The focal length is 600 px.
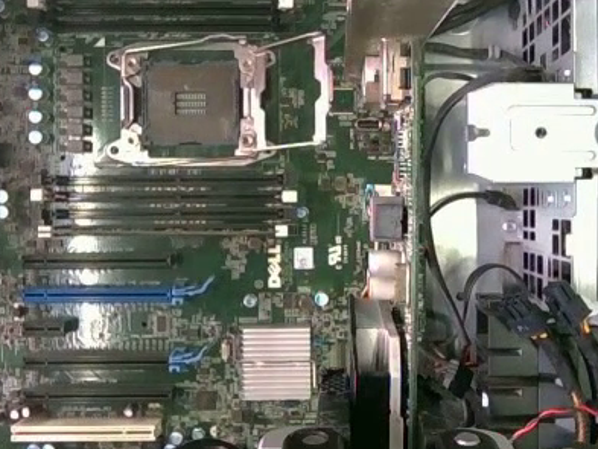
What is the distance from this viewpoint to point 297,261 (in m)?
0.37

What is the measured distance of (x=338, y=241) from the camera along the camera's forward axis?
369 millimetres

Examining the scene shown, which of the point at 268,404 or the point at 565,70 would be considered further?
the point at 268,404

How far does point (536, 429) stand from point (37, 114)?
0.33 m

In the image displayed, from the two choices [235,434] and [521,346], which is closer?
[521,346]

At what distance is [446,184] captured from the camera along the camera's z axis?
0.38 metres

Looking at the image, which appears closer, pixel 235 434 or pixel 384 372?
pixel 384 372

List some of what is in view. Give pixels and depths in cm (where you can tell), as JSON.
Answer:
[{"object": "motherboard", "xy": [172, 221], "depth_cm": 37.5}, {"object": "gpu", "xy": [388, 236]}]

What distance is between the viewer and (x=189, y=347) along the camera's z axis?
377 millimetres

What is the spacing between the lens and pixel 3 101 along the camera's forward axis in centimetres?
38.1

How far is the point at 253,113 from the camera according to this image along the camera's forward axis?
0.36 m

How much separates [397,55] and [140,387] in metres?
0.30

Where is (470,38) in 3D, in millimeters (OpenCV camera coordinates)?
(112, -121, 379)

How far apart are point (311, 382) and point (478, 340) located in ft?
0.36

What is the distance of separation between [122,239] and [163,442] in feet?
0.42

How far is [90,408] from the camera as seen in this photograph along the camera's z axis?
1.254 feet

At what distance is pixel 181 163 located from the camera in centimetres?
37.3

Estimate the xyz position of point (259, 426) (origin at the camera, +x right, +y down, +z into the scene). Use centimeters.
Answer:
(-2.4, 12.5, 37.6)
